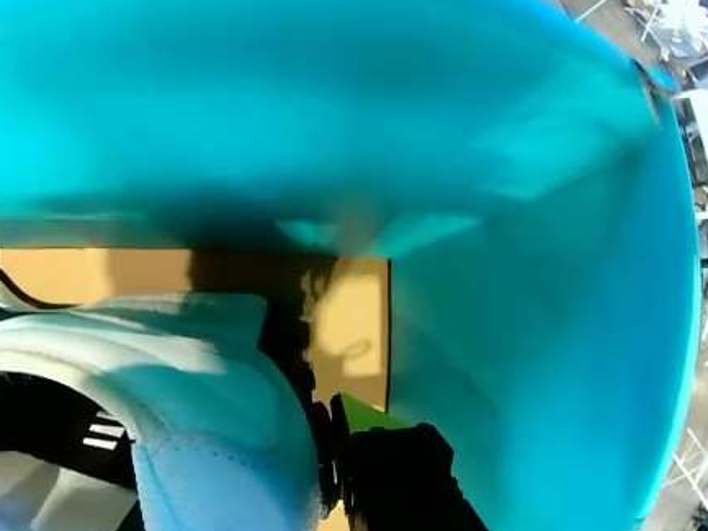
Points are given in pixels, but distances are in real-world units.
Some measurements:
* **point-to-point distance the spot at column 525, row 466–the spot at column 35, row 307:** 8.2 in
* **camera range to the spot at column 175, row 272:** 5.5 in
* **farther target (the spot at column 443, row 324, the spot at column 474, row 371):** the spot at column 443, row 324
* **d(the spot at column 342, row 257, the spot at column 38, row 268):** 6.1 in
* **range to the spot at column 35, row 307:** 4.6 in
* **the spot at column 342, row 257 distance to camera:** 6.2 in
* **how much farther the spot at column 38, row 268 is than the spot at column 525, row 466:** 2.0 in
